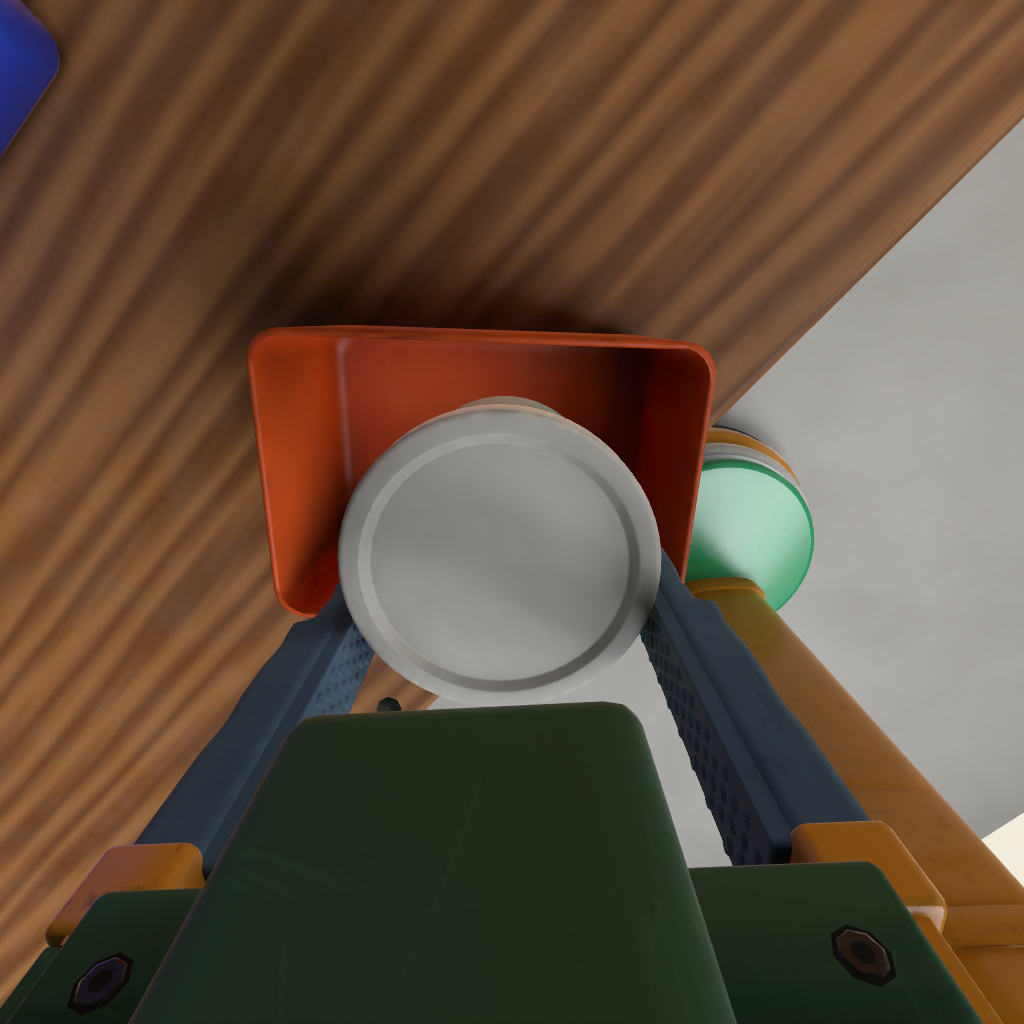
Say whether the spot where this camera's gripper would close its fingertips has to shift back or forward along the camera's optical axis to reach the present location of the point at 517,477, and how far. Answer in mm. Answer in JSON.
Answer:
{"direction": "back", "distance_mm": 50}

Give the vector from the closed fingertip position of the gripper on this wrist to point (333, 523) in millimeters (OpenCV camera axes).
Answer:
(-106, -12, 163)

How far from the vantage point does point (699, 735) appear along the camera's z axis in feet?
0.32

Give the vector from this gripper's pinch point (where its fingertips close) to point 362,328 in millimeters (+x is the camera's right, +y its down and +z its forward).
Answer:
(-65, -101, 78)

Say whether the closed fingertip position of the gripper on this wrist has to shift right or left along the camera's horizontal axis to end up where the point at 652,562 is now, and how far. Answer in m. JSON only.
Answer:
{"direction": "right", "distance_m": 0.033}

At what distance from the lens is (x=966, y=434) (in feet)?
3.73

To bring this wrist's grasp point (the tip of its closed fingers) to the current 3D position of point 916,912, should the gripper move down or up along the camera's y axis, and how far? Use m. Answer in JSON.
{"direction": "down", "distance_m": 0.025}

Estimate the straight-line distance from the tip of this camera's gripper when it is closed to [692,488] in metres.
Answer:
0.11

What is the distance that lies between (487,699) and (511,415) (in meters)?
0.07

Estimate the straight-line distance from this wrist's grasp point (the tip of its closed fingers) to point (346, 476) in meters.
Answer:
0.21

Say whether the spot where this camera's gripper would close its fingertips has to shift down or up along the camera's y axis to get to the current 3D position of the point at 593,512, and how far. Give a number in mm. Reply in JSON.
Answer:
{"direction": "up", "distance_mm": 19}

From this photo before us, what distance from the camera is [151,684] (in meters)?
0.40

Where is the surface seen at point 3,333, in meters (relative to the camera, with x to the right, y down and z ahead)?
(-0.298, -0.105, 0.322)

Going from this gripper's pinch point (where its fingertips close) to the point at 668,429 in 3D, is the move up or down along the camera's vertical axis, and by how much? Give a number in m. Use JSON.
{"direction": "up", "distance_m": 0.061}

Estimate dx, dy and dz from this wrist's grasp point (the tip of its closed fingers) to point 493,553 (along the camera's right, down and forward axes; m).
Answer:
(-0.003, -0.010, -0.045)

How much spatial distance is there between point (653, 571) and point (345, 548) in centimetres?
6.8

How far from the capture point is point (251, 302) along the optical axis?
316 millimetres

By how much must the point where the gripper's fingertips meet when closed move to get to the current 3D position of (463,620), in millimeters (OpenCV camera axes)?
(-10, 6, -39)

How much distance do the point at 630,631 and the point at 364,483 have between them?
0.07 metres

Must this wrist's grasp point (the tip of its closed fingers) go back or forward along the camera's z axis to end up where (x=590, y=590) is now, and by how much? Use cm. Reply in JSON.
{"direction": "back", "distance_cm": 4.2}
